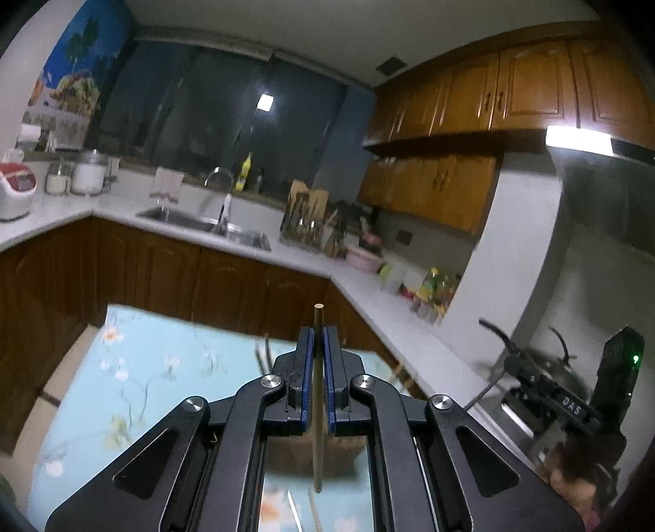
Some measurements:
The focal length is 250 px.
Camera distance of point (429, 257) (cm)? 146 cm from the camera.
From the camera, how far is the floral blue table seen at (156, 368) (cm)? About 40 cm.
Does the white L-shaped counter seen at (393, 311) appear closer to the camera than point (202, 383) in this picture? Nope
